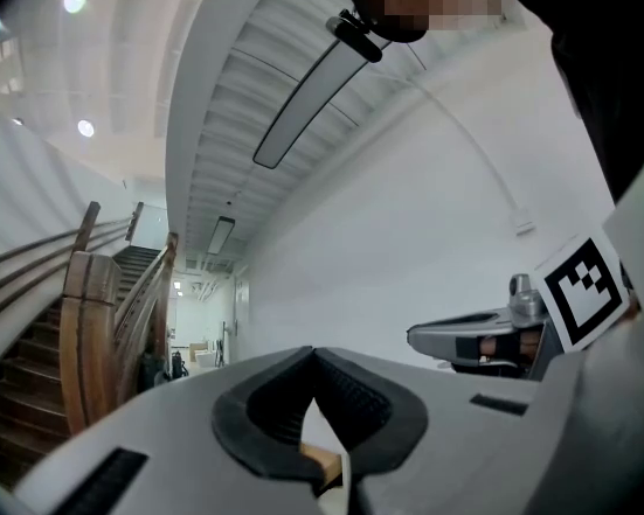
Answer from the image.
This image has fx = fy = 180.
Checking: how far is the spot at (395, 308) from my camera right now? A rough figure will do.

91 centimeters from the camera.

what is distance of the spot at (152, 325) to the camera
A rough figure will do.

Depth: 163 centimeters.

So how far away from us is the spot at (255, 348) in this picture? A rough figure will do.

The depth is 224 centimeters.

